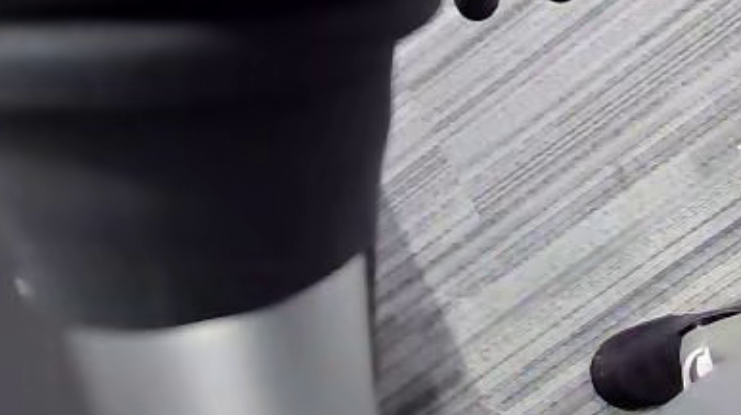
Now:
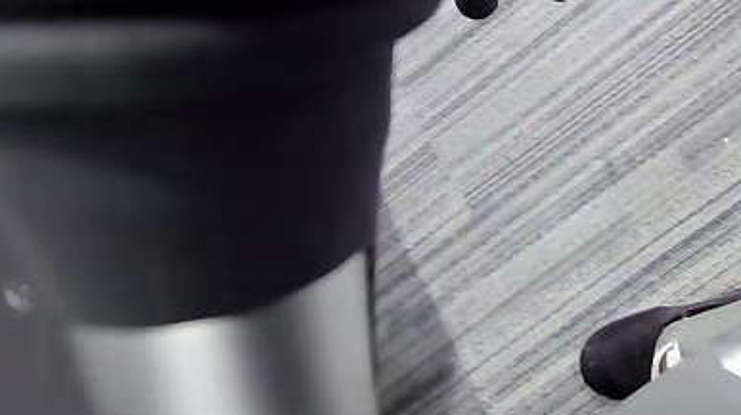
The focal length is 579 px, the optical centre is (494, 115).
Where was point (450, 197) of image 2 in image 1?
[459, 202]
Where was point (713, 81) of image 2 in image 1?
[726, 87]
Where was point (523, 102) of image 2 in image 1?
[534, 106]
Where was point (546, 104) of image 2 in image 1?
[557, 109]
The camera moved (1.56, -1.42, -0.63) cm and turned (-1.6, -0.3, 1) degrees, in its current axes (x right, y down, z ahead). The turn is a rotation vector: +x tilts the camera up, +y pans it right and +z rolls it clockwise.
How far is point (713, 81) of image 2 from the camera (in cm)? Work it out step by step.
Match in image 1: (726, 87)
Lens distortion: small
Without the rotation = (726, 87) rotated by (1.6, 0.3, -1) degrees = (729, 67)
Disparity in x = 729 − 713 = 16 px
Pixels from centre = 729 − 494 = 235 px
Depth = (focal length × move right − pixels from centre × move ahead) / disparity = (579 × 1.56 − 235 × (-0.63)) / 16 = (903.24 − (-148.05)) / 16 = 1051.29 / 16 = 65.7 cm
